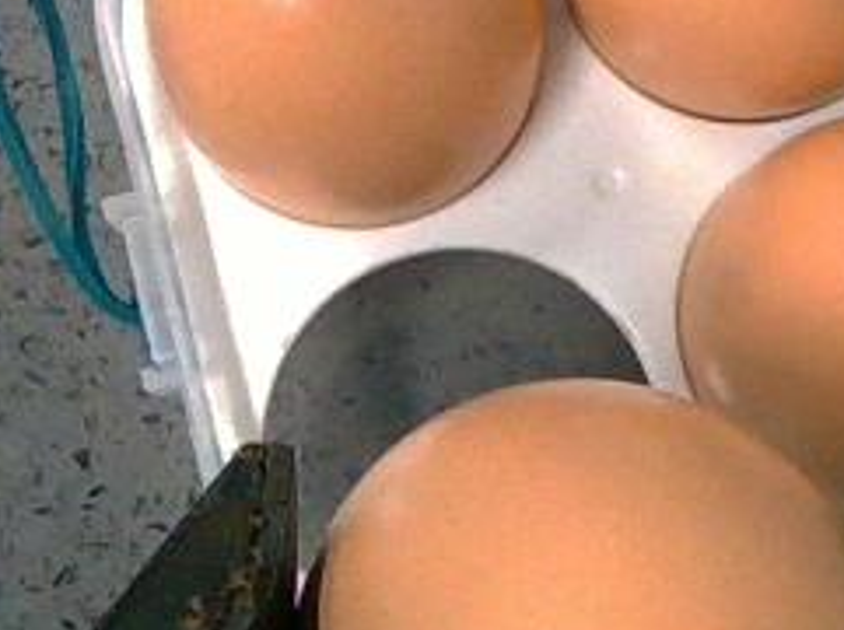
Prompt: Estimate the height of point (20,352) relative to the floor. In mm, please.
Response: around 0 millimeters

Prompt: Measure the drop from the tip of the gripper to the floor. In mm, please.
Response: around 76 millimeters

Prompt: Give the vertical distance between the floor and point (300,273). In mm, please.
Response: around 31 millimeters

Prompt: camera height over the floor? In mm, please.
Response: around 178 millimeters

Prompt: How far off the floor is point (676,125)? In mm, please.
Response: around 32 millimeters

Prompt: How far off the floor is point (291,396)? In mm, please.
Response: around 28 millimeters

